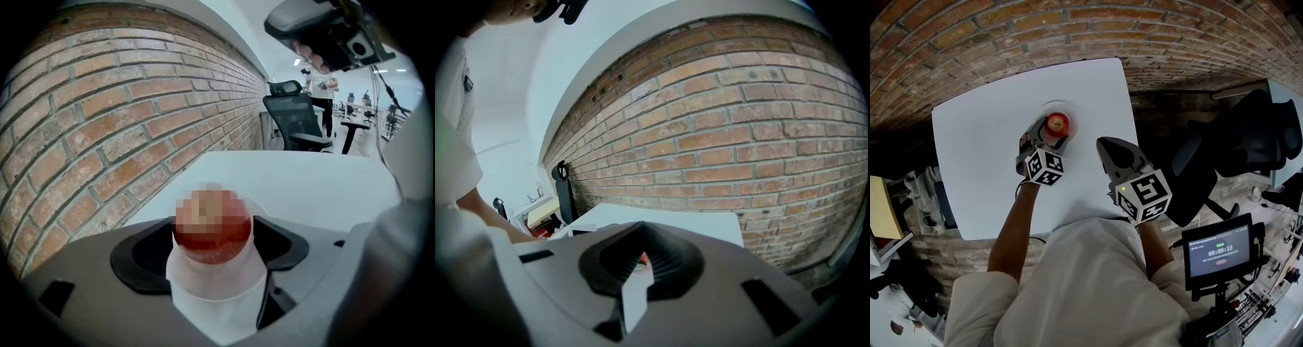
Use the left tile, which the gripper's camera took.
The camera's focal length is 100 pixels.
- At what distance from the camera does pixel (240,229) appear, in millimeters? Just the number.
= 65
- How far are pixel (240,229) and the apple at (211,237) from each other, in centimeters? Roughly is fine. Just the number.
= 2
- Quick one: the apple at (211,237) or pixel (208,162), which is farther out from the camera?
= pixel (208,162)
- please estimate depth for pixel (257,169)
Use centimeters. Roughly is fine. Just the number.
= 23
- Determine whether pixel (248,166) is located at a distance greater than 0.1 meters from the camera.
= Yes
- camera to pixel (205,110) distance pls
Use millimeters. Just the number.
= 391
